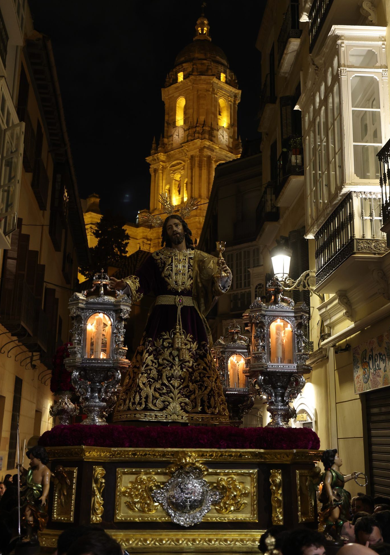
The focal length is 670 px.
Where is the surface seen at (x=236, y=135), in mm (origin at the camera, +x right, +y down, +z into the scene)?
(3276, -11099, 52008)

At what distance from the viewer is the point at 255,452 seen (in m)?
5.03

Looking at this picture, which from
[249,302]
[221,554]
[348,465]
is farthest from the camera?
[249,302]

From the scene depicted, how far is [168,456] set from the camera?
195 inches

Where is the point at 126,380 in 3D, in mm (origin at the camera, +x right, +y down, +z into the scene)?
(-623, 935, 6060)

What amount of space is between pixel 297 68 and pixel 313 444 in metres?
11.9

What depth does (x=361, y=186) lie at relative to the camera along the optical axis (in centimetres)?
973

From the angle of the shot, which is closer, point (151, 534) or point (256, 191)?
point (151, 534)

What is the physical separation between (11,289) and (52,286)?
782 cm

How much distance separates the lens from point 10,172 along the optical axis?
10.9 m

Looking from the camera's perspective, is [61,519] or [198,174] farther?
[198,174]

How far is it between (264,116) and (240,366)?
12.6 m

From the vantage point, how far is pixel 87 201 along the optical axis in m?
51.5

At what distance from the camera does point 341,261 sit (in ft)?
31.7

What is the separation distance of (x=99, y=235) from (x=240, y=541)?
25.6 meters

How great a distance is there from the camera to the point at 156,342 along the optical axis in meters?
6.09

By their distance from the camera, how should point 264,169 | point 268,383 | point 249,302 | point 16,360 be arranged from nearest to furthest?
point 268,383, point 16,360, point 264,169, point 249,302

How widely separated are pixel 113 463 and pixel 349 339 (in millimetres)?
6978

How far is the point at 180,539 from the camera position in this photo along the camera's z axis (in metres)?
4.74

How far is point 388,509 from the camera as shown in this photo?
597 cm

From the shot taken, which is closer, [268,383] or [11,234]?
[268,383]

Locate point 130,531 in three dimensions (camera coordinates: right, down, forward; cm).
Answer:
(-46, 181, 474)

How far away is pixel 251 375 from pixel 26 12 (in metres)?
11.9
